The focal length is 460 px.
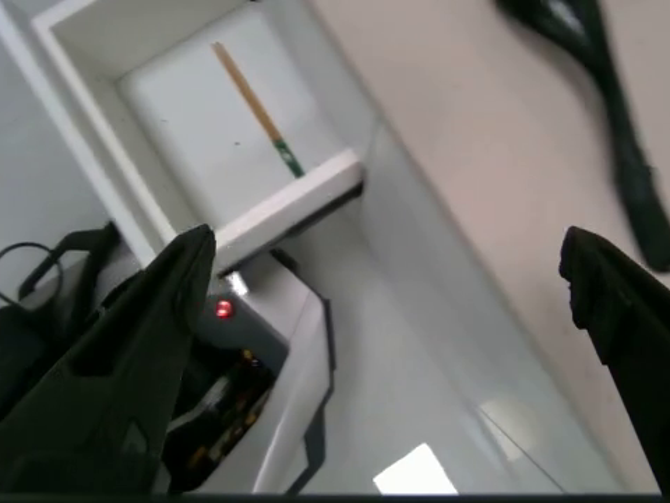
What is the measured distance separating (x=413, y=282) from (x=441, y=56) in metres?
0.392

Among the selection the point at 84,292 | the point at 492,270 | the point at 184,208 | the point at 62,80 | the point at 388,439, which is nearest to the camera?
the point at 492,270

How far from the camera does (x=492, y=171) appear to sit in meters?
0.206

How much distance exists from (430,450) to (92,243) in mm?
760

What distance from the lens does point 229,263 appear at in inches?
21.89

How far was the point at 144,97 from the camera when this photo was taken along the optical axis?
640mm

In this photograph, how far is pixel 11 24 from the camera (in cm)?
47.2

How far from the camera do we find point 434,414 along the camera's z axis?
0.926m

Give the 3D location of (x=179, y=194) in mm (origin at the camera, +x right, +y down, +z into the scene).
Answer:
(-213, -77, 628)

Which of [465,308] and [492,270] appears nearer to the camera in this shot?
[492,270]

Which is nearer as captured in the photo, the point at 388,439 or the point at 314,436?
the point at 314,436

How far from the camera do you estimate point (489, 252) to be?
205 mm

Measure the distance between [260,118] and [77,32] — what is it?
0.746 ft

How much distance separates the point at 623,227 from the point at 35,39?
1.926 feet

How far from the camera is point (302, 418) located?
764 mm

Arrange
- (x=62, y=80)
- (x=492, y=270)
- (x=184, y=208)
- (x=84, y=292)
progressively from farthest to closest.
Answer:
1. (x=84, y=292)
2. (x=184, y=208)
3. (x=62, y=80)
4. (x=492, y=270)

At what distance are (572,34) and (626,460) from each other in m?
0.192

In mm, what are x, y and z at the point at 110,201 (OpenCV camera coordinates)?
(-224, -49, 461)

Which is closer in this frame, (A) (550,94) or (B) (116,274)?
(A) (550,94)

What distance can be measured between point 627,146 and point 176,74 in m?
0.602

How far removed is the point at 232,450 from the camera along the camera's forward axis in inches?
29.69

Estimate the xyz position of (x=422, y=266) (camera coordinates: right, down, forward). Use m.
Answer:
(0.085, 0.015, 0.440)

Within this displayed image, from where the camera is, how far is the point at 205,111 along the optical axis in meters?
0.635
